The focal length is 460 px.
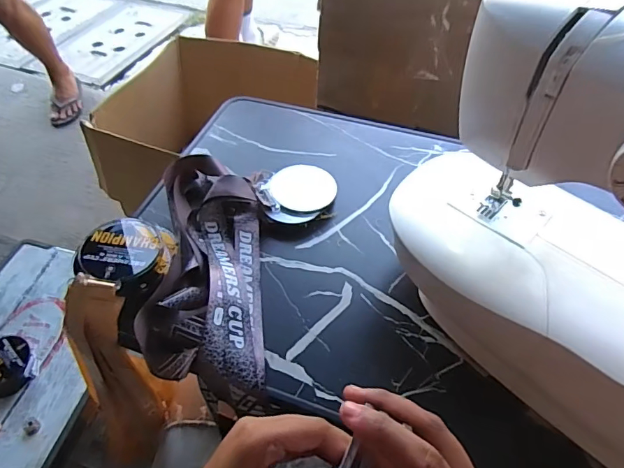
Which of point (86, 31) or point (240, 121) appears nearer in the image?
point (240, 121)

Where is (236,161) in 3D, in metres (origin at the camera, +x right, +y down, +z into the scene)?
(-0.096, -0.091, 0.571)

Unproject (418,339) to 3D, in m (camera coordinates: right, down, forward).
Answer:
(0.097, 0.095, 0.419)

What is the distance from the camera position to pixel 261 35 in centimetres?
212.8

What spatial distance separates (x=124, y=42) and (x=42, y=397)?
2178 mm

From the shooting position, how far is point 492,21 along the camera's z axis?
280 millimetres

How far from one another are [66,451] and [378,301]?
53.4 cm

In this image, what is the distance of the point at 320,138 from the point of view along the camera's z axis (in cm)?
60.9

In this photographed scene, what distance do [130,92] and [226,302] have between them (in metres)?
0.933

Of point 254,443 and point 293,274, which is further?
point 293,274

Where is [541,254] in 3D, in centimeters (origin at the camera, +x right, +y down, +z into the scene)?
(18.3, 1.6, 37.4)

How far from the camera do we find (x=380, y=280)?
1.507 ft

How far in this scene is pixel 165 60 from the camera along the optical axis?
1241mm

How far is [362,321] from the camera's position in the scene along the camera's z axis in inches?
16.93

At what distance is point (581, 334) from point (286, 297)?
242 millimetres

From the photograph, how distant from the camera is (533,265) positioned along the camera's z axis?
37.0 centimetres

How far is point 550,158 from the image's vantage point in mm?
288

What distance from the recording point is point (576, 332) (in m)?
0.331

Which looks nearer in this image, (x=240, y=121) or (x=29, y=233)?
(x=240, y=121)

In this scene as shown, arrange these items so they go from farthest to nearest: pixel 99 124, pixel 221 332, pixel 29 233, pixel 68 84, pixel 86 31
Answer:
pixel 86 31, pixel 68 84, pixel 29 233, pixel 99 124, pixel 221 332

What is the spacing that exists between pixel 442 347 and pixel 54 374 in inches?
23.92

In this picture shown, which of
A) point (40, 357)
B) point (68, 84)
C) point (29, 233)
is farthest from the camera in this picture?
point (68, 84)

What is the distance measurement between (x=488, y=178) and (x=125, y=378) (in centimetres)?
42.5
